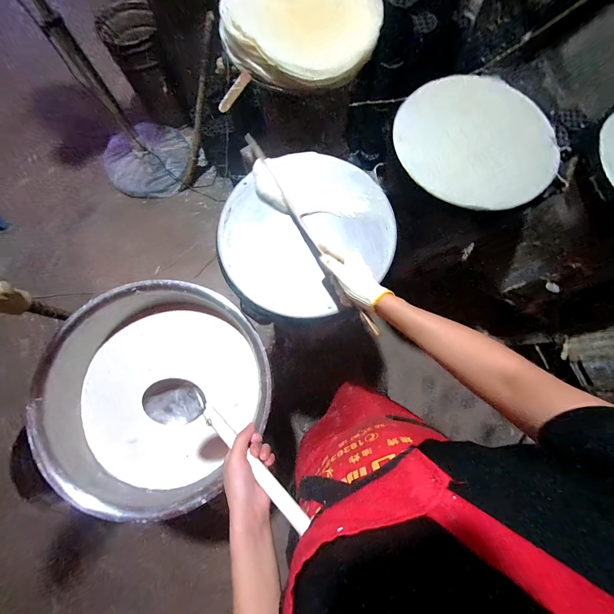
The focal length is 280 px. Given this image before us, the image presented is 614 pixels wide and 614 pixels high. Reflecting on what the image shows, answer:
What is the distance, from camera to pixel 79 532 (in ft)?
3.108

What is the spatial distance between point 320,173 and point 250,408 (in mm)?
619

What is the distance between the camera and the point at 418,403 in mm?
1259

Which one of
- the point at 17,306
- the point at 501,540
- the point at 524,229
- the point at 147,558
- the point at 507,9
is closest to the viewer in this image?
the point at 501,540

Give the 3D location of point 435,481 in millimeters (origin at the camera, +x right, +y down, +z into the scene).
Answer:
(105, 142, 228)

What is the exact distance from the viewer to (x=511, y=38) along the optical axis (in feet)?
4.711

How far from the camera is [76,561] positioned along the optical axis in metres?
0.918

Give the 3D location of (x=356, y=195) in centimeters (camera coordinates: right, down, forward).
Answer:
(10.9, -24.6, 61.6)

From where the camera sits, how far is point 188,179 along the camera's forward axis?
1499mm

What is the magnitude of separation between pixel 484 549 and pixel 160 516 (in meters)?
0.636

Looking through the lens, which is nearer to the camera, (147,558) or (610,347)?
(610,347)

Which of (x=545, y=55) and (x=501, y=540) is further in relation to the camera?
(x=545, y=55)

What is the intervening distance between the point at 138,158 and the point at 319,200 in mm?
1341

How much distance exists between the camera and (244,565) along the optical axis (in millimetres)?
321

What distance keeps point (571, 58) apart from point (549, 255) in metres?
1.228

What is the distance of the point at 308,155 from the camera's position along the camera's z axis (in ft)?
2.078

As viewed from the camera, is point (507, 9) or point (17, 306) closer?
point (17, 306)

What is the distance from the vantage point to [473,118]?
2.258 ft

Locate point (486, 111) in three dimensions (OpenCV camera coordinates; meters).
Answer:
(0.437, -0.475, 0.679)

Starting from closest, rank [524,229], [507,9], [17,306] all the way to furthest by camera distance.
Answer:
[17,306]
[524,229]
[507,9]

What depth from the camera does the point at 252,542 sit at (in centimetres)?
33.5

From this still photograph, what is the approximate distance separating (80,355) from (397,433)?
0.749m

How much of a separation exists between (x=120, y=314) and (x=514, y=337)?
1427mm
